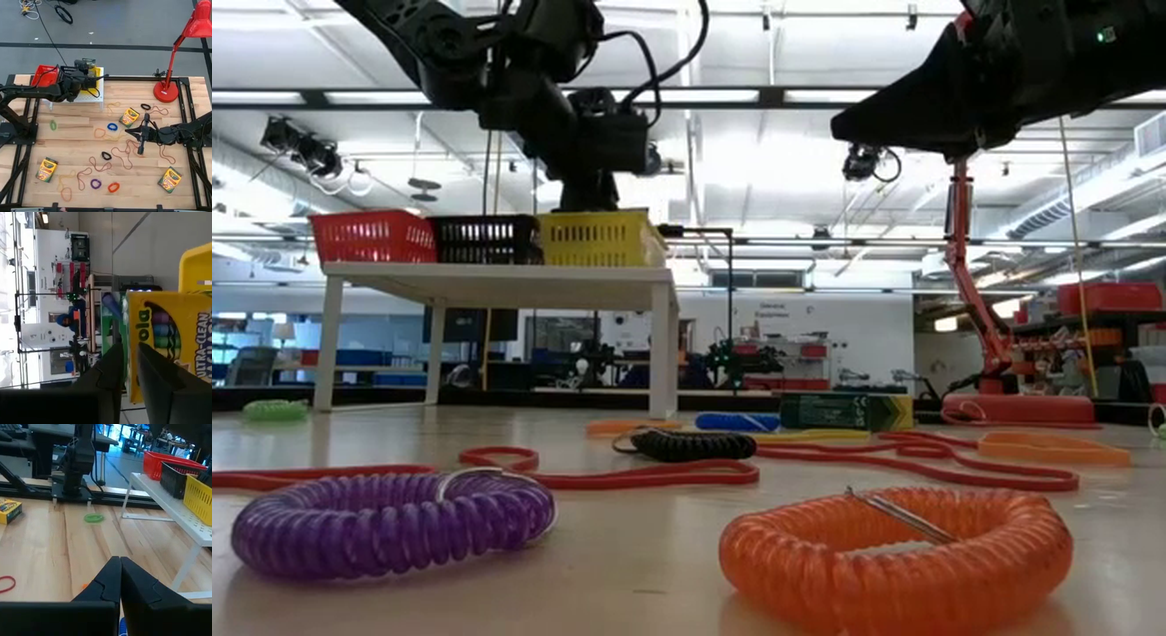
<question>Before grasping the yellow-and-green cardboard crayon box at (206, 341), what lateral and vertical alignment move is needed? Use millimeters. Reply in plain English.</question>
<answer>Needs 50 mm right and 0 mm up to point at the yellow-and-green cardboard crayon box at (206, 341).</answer>
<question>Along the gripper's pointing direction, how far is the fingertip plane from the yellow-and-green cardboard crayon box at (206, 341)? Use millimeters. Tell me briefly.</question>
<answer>Roughly 14 mm.</answer>
